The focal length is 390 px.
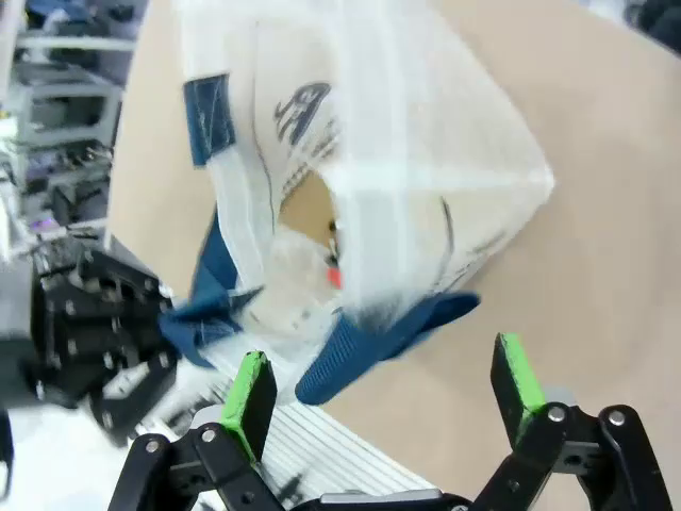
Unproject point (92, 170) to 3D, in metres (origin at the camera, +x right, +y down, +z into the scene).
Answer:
(-1.562, -0.577, 2.016)

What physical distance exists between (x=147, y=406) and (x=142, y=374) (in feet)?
0.055

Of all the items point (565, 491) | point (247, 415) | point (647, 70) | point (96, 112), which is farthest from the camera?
point (96, 112)

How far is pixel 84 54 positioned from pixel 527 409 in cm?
277.9

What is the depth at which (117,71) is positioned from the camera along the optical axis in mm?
1864

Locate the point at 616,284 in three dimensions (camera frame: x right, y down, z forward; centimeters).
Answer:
(27.4, 2.2, 31.5)

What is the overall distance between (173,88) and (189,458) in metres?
0.599

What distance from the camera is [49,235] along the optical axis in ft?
6.716

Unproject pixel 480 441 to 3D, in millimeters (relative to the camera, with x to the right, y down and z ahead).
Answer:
(170, 218, 417)

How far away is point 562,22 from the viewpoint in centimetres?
28.4

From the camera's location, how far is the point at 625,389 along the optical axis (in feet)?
1.062

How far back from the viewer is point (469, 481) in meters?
0.433

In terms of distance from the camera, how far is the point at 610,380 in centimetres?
33.2

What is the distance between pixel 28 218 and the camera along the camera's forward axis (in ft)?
6.217

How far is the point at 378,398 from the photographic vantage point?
1.548 feet

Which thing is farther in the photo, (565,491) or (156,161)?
(156,161)

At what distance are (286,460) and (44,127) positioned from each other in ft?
7.527

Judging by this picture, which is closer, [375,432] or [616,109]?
[616,109]

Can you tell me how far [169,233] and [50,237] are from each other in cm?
223.0

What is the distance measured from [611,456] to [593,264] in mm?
310

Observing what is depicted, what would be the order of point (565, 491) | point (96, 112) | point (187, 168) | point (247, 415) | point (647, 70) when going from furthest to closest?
point (96, 112) → point (187, 168) → point (565, 491) → point (647, 70) → point (247, 415)

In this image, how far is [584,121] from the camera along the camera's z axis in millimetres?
301

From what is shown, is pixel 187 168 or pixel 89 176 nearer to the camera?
pixel 187 168
